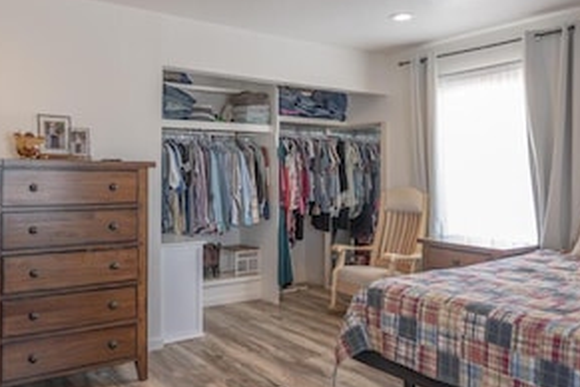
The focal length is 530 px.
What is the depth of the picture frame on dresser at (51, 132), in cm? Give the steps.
Opposite edges: (53, 114), (53, 155)
Real span ≈ 25.3 cm
Span in the image = 155 - 114 = 41 px
Distance from the camera = focal length × real span / span in the image = 530 × 25.3 / 41 = 327.0 cm
